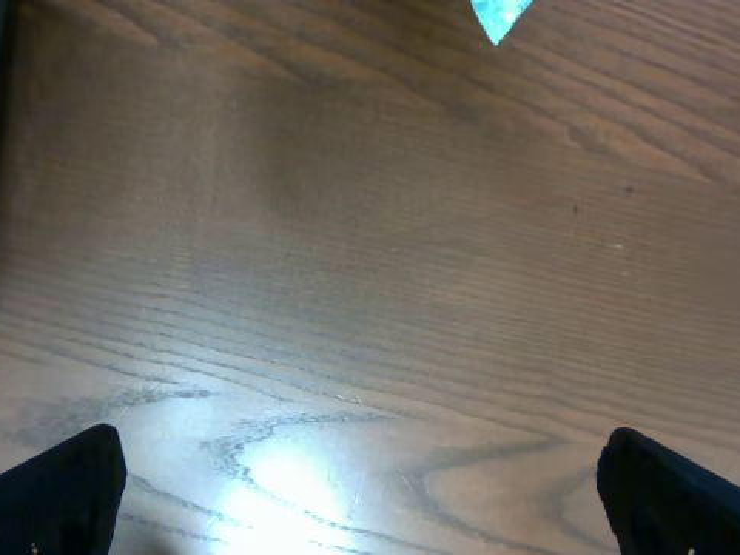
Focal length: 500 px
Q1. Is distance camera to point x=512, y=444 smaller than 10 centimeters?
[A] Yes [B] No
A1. B

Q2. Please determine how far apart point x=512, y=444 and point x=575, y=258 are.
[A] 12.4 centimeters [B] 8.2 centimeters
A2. A

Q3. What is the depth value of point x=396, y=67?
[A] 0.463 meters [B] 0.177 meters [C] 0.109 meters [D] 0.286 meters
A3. D

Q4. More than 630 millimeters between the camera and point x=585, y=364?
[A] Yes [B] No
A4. B

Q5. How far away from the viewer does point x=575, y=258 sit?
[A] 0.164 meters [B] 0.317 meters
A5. B

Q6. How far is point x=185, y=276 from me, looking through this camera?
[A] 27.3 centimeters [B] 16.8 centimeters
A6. A

